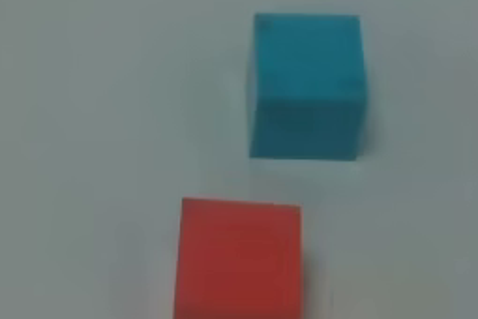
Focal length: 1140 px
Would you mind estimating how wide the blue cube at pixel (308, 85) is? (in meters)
0.041 meters

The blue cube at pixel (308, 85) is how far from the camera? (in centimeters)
41.0 centimeters

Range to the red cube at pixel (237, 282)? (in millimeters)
362 millimeters

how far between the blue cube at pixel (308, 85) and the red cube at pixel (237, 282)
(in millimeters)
84 millimeters

